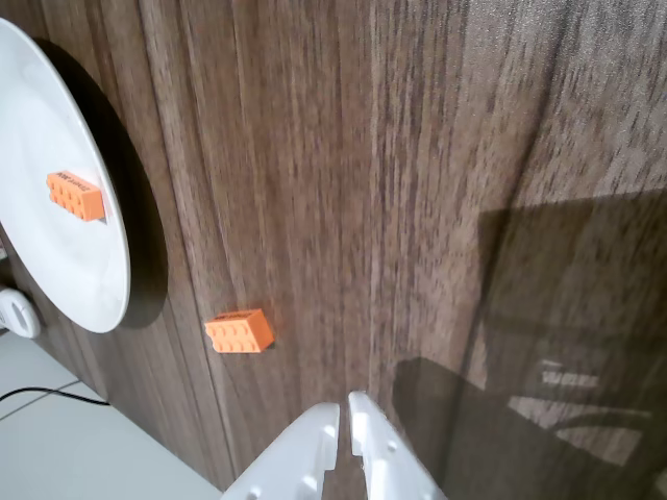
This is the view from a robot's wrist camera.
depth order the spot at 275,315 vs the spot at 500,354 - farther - The spot at 275,315
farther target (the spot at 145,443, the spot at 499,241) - The spot at 145,443
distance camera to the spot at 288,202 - 0.140 meters
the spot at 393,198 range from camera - 0.114 meters
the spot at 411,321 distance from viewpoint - 0.128 meters
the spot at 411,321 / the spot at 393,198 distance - 0.044 meters
